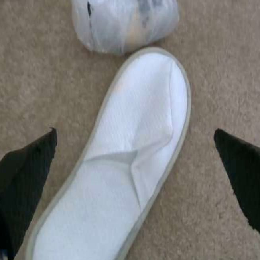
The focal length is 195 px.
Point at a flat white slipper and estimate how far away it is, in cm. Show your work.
Position in the image: (128, 161)
Edge pixels: (80, 156), (156, 197)
Apparent size = sqrt((156 - 80)**2 + (197 - 156)**2) = 86 px
Actual size ~ 9.6 cm
Distance from the camera = focal length * actual size / apparent size = 195 * 9.6 / 86 = 21.8 cm
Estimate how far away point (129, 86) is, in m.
0.25
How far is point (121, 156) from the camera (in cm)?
22.2
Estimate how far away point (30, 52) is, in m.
0.28
